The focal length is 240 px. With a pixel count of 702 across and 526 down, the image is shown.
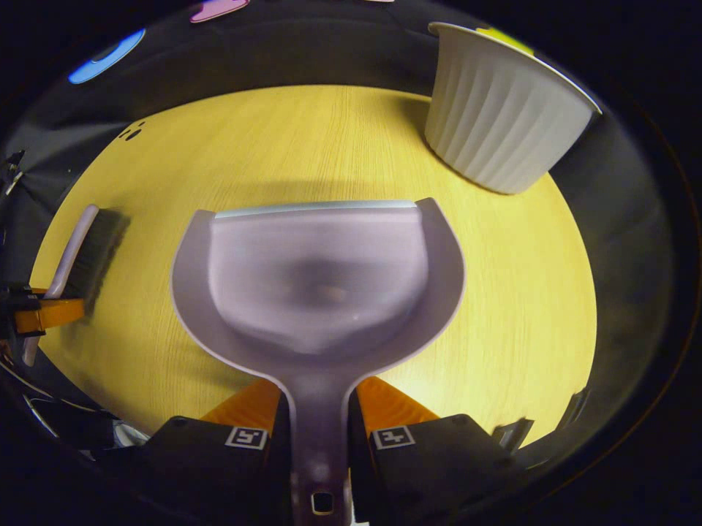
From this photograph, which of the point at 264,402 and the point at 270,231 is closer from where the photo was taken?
the point at 264,402

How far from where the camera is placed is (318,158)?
247 millimetres

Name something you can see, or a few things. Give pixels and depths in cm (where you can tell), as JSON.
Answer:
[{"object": "white ribbed garbage bin", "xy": [500, 125]}, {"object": "pale lilac dustpan", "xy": [317, 285]}, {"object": "desktop", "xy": [507, 292], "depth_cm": 19.8}]

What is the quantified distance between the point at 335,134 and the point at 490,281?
0.271m

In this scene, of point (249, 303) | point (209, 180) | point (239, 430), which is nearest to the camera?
point (239, 430)

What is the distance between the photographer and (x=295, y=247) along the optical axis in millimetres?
167

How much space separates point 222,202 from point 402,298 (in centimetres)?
21.0

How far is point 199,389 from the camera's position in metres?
0.145

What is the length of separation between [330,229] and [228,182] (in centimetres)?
16.0

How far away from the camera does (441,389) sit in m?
0.160

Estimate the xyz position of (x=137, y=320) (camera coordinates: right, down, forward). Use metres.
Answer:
(-0.220, 0.068, 0.161)

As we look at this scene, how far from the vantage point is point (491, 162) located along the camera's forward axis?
0.202 metres

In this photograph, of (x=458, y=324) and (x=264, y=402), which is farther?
(x=458, y=324)

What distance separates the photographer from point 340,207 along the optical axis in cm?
16.9

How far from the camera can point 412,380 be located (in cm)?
16.3

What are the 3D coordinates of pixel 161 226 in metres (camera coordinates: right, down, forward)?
(-0.217, -0.052, 0.204)

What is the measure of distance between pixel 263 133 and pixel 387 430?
0.371 m

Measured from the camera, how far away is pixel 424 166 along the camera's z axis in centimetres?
25.1
